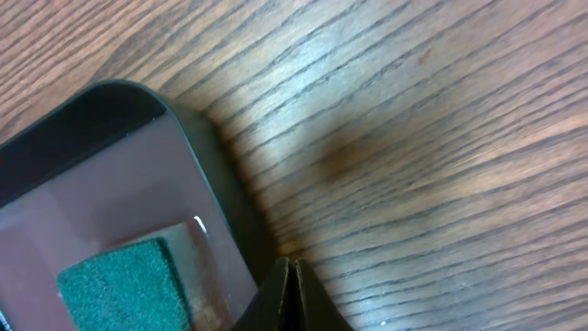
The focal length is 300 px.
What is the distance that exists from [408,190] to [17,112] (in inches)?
7.90

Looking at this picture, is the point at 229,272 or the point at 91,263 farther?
the point at 229,272

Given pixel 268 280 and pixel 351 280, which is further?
pixel 351 280

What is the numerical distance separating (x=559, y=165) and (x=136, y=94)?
163mm

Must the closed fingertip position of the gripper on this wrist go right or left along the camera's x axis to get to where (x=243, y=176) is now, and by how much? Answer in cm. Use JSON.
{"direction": "left", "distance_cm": 2.2}

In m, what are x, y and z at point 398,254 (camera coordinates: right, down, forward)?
(0.048, 0.040, 0.132)

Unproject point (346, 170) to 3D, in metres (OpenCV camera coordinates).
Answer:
(0.024, 0.003, 0.131)

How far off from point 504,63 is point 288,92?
86mm

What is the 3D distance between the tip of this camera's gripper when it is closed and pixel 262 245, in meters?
0.035

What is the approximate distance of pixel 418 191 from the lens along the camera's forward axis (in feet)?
0.417

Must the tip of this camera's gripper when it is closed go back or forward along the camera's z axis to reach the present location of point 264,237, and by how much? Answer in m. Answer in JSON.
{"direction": "forward", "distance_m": 0.039}

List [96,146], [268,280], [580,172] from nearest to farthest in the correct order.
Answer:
[268,280], [580,172], [96,146]

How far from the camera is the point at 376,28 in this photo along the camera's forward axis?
0.121 m

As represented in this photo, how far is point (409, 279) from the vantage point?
13.3 centimetres

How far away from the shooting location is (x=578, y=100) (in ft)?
0.369

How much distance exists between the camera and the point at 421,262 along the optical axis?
0.131 m

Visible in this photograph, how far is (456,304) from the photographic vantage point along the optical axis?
0.430 ft

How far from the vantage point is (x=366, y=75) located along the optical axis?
124 millimetres

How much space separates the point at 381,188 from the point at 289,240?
0.159 feet

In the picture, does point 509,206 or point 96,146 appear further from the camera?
point 96,146

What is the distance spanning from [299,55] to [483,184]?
0.094 meters

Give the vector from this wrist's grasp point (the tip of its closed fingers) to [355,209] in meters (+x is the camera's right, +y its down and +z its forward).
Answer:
(0.029, -0.015, 0.038)

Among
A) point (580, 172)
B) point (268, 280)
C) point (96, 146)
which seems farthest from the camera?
point (96, 146)

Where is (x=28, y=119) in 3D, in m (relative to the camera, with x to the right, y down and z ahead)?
(-0.139, -0.024, 0.156)

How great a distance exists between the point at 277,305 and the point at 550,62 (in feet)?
0.433

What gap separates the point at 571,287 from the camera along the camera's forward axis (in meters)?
0.122

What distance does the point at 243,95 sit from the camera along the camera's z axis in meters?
0.134
